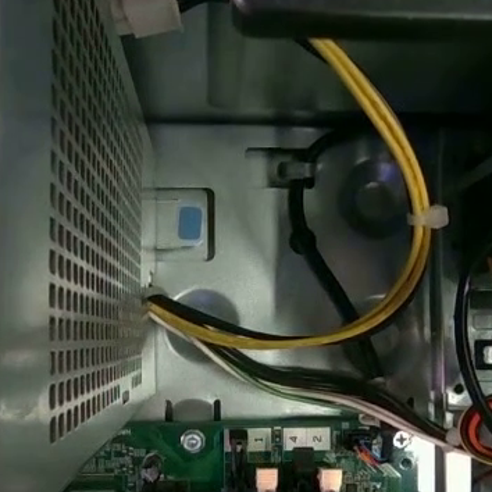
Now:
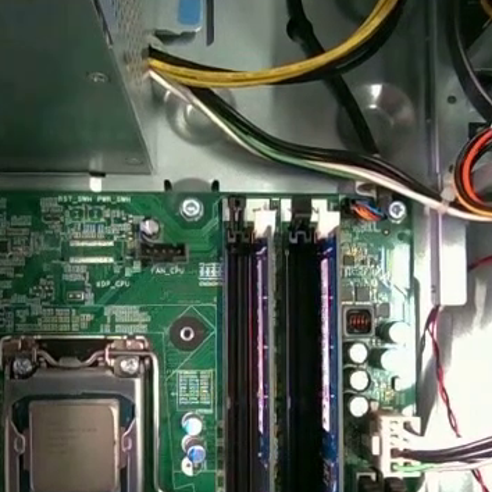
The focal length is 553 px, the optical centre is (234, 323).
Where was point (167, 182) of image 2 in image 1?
[168, 403]
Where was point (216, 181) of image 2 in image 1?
[217, 401]
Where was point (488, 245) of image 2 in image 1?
out of view
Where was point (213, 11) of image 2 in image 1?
[214, 224]
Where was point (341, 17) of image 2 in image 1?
[344, 225]
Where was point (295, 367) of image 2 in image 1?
out of view
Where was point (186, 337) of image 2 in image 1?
out of view
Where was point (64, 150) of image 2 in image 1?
hidden
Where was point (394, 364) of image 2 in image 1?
out of view
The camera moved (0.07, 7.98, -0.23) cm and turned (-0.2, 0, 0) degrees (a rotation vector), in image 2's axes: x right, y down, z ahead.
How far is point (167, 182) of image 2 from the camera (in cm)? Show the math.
Same point in image 1: (168, 403)
Lens distortion: small
Corrected for the turn = (168, 403) rotated by (0.2, 0, 0) degrees = (168, 401)
Parallax in y = 401 - 182 = 219 px
Pixels from centre = 401 - 323 = 78 px
Depth = (focal length * move down - pixels from centre * move ahead) / parallax = (553 * 7.98 - 78 * (-0.23)) / 219 = (4412.94 - (-17.94)) / 219 = 4430.88 / 219 = 20.2 cm
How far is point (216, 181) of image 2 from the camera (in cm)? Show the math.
Same point in image 1: (217, 401)
Lens distortion: small
Corrected for the turn = (217, 401) rotated by (0.2, 0, 0) degrees = (217, 399)
Parallax in y = 399 - 181 = 218 px
Pixels from centre = 399 - 323 = 76 px
Depth = (focal length * move down - pixels from centre * move ahead) / parallax = (553 * 7.98 - 76 * (-0.23)) / 218 = (4412.94 - (-17.48)) / 218 = 4430.42 / 218 = 20.3 cm
